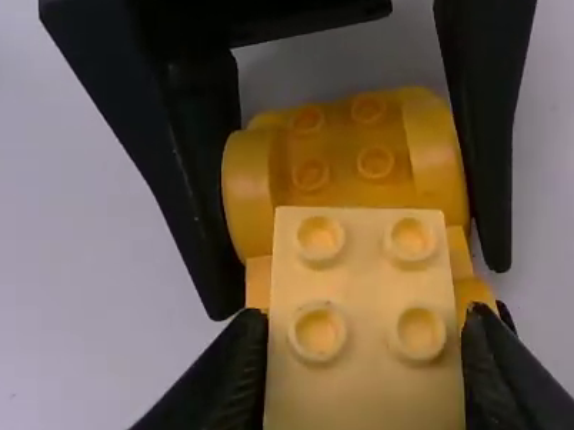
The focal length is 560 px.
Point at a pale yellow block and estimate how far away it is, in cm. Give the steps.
Position in the image: (363, 367)
Edges: (269, 337), (459, 337)
Apparent size = 459 − 269 = 190 px
Real size ≈ 3.1 cm
Distance = focal length × real size ÷ apparent size = 560 × 3.1 ÷ 190 = 9.1 cm
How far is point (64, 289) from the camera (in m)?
0.154
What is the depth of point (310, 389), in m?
0.086
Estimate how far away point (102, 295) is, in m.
0.152
